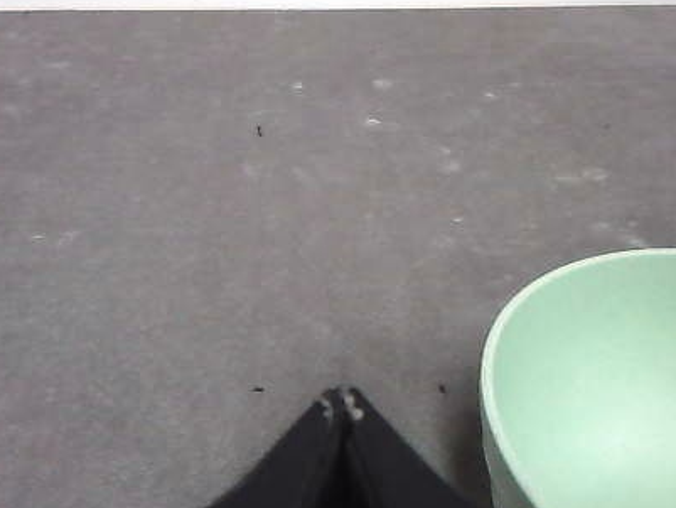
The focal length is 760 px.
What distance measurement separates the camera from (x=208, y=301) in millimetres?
360

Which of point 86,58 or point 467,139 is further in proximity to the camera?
point 86,58

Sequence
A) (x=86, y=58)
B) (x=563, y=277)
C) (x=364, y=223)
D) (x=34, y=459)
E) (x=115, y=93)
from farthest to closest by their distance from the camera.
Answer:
1. (x=86, y=58)
2. (x=115, y=93)
3. (x=364, y=223)
4. (x=34, y=459)
5. (x=563, y=277)

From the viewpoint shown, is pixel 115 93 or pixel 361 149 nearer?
pixel 361 149

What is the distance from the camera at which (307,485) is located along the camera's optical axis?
94 millimetres

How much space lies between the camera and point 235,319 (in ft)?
1.146

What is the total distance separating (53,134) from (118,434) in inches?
11.56

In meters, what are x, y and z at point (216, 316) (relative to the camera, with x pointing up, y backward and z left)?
(-0.029, -0.350, 0.056)

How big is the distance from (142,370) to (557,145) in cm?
32.0

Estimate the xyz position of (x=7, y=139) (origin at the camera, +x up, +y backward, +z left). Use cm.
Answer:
(7.6, -50.9, 21.8)

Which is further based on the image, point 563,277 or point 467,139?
point 467,139

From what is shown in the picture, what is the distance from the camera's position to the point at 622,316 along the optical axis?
10.25 inches

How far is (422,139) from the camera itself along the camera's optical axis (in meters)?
0.519

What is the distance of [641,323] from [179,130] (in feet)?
1.164

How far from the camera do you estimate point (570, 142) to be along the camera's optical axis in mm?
516

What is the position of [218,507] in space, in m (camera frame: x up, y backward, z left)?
(-0.030, -0.090, 0.014)

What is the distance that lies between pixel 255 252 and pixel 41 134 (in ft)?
0.700

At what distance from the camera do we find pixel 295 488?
94mm

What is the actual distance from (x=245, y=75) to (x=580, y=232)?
12.48 inches

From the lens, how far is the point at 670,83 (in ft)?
1.998

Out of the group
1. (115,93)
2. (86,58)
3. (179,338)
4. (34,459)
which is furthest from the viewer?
(86,58)

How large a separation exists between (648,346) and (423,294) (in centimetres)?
12.2

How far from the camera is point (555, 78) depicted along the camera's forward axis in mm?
619
